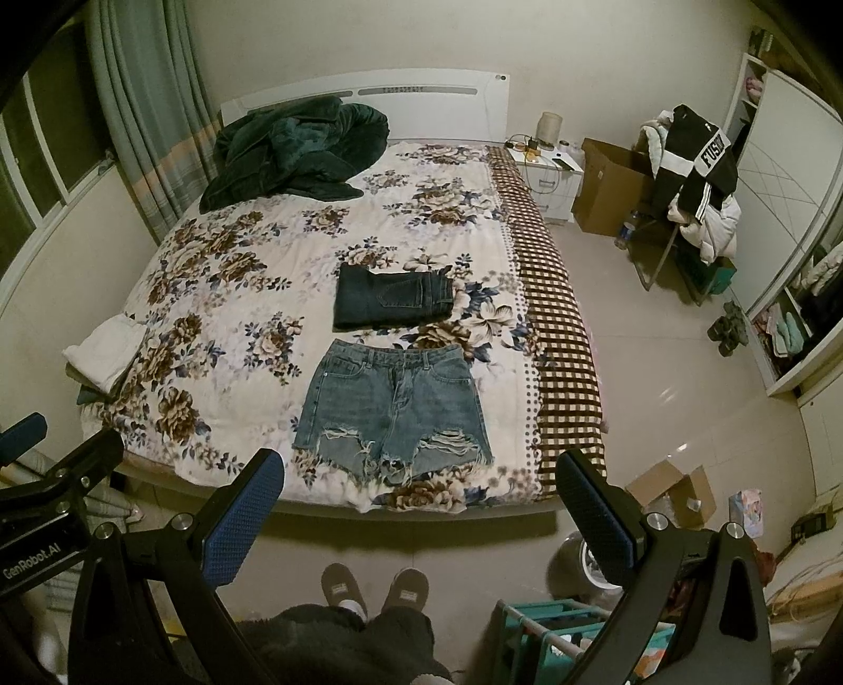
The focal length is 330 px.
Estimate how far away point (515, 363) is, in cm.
85.0
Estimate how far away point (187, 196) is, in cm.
149.0
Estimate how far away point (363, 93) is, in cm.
149.6
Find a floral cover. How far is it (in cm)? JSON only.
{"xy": [235, 295], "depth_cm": 100.0}
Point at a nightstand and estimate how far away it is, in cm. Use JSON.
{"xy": [551, 184], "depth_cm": 173.4}
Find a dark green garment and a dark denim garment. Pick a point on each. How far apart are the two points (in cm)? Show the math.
Dark green garment: at (305, 148), depth ≈ 123.8 cm
Dark denim garment: at (411, 298), depth ≈ 91.8 cm
Gap in the image plane ≈ 96.2 cm
Depth gap = 123.8 − 91.8 = 32.0 cm
Total distance = √(gap in the image plane² + depth gap²) = √(96.2² + 32.0²) = 101.4 cm
